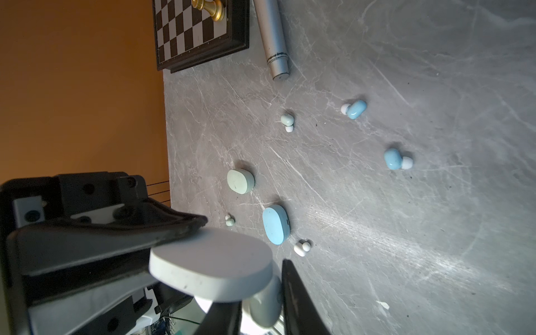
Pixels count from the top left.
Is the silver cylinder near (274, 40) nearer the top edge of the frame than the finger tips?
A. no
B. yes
B
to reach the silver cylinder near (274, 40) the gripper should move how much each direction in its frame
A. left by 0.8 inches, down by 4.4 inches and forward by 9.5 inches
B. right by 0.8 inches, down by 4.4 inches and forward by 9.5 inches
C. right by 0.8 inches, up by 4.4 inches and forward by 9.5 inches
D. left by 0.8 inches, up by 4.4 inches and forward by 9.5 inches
C
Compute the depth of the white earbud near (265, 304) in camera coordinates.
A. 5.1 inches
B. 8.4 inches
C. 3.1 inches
C
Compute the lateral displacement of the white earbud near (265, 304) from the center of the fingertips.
right by 0.1 inches
